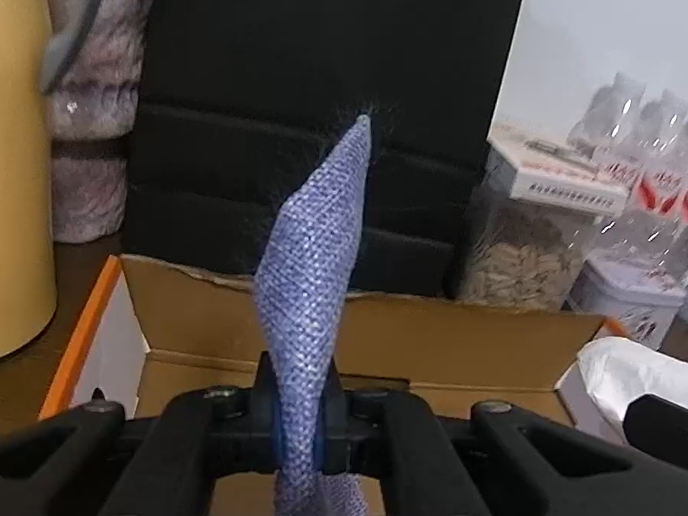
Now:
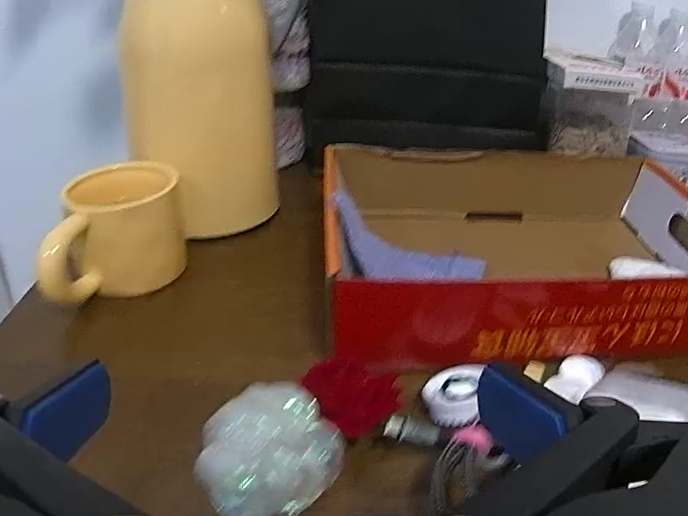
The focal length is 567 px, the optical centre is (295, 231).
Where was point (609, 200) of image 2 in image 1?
[544, 367]
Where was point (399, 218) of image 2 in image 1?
[218, 369]
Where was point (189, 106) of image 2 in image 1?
out of view
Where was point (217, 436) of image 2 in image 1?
out of view
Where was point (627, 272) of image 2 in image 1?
out of view
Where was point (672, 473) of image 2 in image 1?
on the gripper
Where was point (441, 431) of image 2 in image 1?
out of view
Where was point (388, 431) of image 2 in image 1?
out of view
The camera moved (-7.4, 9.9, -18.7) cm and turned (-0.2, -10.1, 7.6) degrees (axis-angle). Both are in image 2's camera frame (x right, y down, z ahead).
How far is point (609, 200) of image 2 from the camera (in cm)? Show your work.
Same point in image 1: (544, 367)
Lens distortion: too large to triangulate
Estimated depth ~ 51.6 cm
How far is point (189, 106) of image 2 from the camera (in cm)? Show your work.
Same point in image 1: out of view, so can't triangulate
Estimated depth ~ 45.7 cm
